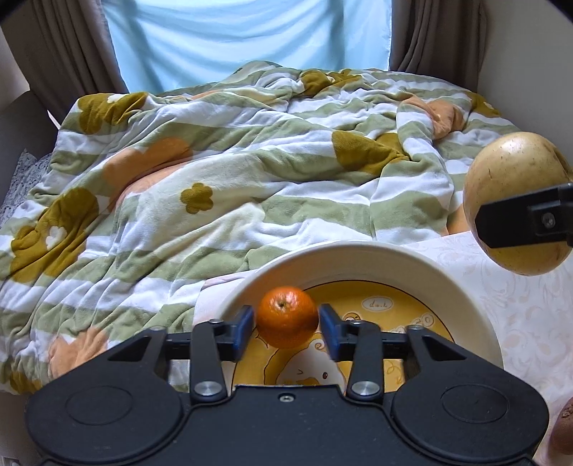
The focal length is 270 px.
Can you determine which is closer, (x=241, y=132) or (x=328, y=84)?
(x=241, y=132)

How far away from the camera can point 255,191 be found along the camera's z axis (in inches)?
20.27

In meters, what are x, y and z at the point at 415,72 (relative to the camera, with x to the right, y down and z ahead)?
(0.616, -0.851, 0.955)

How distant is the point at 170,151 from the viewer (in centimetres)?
57.4

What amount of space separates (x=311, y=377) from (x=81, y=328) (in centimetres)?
49.3

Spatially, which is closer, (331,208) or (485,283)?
(485,283)

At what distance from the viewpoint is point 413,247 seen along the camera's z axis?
0.766 feet

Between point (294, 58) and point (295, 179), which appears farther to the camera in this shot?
point (294, 58)

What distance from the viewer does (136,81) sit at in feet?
3.145

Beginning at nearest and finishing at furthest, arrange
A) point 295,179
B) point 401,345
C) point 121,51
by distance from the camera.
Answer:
point 401,345
point 295,179
point 121,51

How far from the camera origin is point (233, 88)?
2.564ft

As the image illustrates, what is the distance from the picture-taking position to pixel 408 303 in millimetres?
178

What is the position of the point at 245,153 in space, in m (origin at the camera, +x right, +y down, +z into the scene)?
(-0.085, -0.200, 0.522)

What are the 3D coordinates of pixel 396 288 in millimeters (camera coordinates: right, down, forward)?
(81, 28, 185)

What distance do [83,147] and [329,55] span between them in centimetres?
112.5

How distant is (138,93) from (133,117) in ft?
0.316

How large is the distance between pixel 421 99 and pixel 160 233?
904mm

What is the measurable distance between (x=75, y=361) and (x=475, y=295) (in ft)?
2.030

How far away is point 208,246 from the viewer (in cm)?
46.8

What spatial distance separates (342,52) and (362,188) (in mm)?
992

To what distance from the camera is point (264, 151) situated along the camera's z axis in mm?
538

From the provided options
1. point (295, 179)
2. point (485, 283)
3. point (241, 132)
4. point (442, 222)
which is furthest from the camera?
point (241, 132)

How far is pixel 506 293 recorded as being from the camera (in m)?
0.176
